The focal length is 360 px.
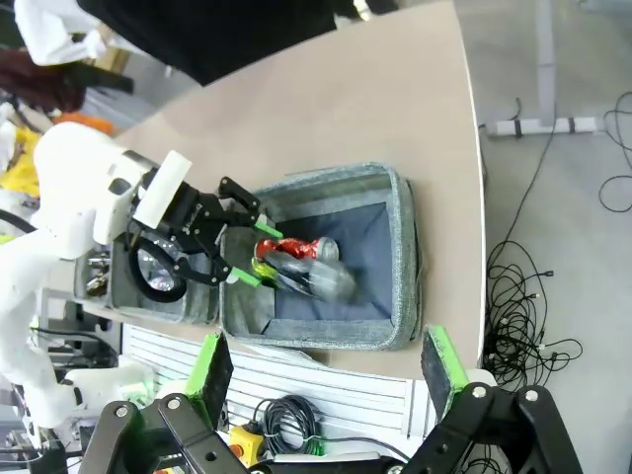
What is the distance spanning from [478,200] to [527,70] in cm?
118.9

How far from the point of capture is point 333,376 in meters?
0.657

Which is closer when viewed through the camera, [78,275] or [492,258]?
[78,275]

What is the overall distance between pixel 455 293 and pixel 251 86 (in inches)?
22.93

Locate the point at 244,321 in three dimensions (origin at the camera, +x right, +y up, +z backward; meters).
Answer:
(-0.115, -0.124, -0.553)

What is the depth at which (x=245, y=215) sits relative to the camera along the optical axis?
0.443m

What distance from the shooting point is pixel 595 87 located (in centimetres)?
100.2

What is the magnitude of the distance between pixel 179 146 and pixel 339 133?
46.3 centimetres

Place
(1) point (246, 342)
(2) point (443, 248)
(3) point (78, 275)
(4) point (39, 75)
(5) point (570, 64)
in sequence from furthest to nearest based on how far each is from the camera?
(4) point (39, 75) → (5) point (570, 64) → (3) point (78, 275) → (1) point (246, 342) → (2) point (443, 248)

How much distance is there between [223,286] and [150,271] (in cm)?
30.6

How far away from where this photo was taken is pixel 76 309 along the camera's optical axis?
7.572 feet

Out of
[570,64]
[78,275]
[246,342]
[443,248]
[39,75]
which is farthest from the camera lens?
[39,75]

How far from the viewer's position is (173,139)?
2.775ft

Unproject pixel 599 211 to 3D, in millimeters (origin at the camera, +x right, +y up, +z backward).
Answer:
(1002, 112, -987)

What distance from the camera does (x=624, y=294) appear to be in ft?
2.938

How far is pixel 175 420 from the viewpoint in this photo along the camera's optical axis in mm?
94

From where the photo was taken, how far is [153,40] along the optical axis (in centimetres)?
68.1

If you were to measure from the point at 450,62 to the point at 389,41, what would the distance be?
0.404 feet

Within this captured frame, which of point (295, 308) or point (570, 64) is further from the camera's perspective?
point (570, 64)

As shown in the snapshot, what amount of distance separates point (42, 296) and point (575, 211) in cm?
290.0

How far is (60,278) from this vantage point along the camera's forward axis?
7.252 feet

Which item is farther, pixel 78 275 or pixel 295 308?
pixel 78 275

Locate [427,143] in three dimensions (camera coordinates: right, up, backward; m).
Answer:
(0.156, 0.141, -0.479)
